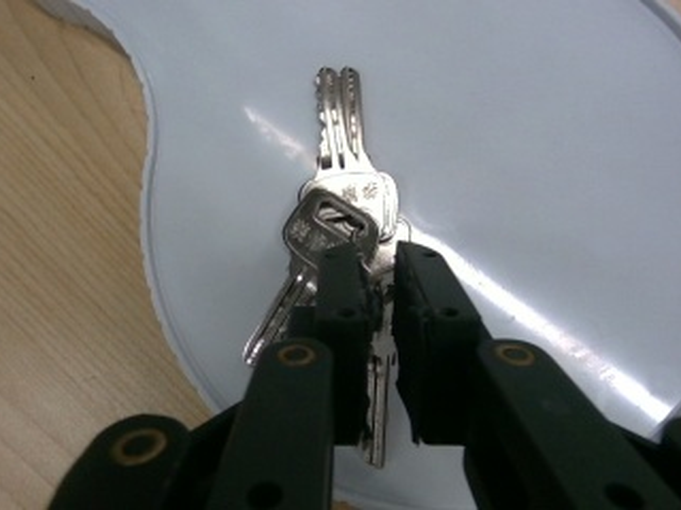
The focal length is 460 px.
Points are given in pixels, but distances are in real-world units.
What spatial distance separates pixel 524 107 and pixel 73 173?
14.0cm

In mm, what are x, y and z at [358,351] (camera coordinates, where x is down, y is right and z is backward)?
(16, 3, -76)

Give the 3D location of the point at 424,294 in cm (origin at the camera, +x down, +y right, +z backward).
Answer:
(0.7, 1.5, -8.3)

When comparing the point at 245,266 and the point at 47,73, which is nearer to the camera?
the point at 245,266

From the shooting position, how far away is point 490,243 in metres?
0.127

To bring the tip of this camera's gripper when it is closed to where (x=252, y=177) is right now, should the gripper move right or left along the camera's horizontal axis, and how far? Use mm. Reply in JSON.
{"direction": "left", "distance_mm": 33}

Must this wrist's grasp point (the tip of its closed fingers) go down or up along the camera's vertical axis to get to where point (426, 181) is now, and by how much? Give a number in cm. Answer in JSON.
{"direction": "up", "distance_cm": 2.7}

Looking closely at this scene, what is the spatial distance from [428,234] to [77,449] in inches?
4.83

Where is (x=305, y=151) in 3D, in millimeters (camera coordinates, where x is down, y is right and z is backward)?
(-29, -10, -132)

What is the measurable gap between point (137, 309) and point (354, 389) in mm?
92

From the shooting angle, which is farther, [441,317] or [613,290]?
[613,290]

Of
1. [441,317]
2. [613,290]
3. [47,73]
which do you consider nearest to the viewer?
[441,317]

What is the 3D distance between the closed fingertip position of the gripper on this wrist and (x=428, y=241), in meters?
0.025

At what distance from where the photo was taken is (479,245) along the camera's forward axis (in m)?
0.127

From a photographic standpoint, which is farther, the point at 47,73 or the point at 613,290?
the point at 47,73

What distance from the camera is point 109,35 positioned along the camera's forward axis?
0.147 metres

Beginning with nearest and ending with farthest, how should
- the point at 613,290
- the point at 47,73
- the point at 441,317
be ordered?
1. the point at 441,317
2. the point at 613,290
3. the point at 47,73

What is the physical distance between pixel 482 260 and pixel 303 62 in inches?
3.01

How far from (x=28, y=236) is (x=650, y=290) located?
18.4 cm

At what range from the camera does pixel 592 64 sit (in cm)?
13.0

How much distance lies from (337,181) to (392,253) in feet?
0.081

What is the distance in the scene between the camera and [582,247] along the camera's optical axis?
4.95 inches

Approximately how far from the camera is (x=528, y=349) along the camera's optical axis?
7.1 centimetres

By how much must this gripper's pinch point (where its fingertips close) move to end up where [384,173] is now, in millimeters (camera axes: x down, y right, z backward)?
(-29, 4, -17)

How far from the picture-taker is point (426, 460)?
120 millimetres

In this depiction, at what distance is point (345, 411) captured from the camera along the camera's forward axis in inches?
3.05

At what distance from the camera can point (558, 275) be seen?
12.5 cm
